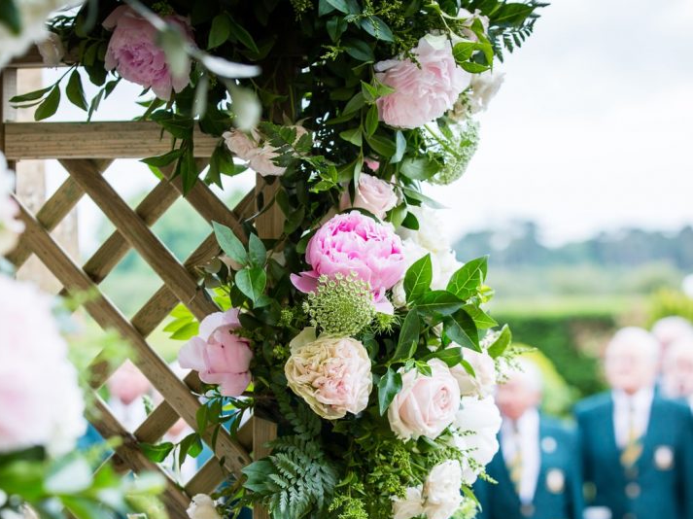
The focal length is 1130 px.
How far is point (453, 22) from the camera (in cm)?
177.5
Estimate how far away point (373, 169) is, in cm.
179.4
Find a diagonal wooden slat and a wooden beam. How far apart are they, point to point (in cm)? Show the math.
Diagonal wooden slat: at (128, 334), depth ≈ 192.2 cm
Wooden beam: at (92, 140), depth ≈ 187.9 cm
Gap across the image ≈ 32.7 cm
Depth gap = 192.2 - 187.9 = 4.3 cm
Straight-line distance = sqrt(gap across the image^2 + depth gap^2) = sqrt(32.7^2 + 4.3^2) = 33.0 cm
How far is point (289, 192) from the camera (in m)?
1.783
